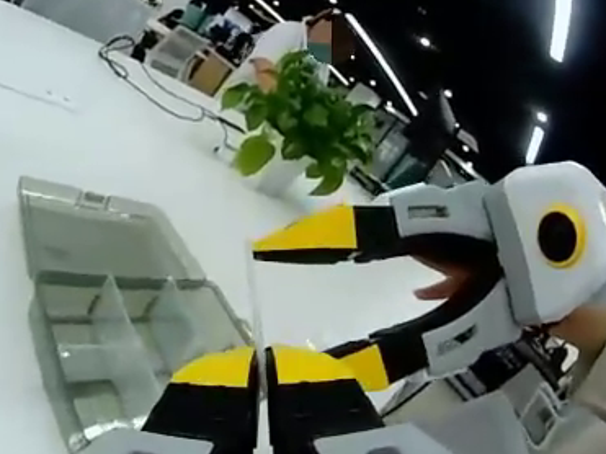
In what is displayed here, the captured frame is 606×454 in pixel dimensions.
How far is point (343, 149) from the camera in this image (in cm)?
69.7

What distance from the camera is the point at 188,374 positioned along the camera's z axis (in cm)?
8.5

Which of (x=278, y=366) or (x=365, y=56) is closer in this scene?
(x=278, y=366)

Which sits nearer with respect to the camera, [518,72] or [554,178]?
[554,178]

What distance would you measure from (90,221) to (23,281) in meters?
0.087

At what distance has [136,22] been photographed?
3.131 feet

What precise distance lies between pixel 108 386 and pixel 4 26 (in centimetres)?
77.2

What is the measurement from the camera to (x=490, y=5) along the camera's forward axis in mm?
2677

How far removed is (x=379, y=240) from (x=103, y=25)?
121.5cm

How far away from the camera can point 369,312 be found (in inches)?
24.75

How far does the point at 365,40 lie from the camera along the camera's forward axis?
493.8 cm

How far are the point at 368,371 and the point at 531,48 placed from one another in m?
4.128

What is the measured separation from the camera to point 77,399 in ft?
0.533

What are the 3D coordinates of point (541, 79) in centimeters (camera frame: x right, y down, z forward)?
(288.1, -160.7, 305.6)

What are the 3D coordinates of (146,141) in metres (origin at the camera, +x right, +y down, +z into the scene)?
(-0.268, -0.145, 0.534)

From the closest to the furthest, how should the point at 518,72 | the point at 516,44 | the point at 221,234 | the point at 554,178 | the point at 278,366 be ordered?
the point at 278,366 < the point at 554,178 < the point at 221,234 < the point at 516,44 < the point at 518,72

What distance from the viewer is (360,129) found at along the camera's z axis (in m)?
0.719
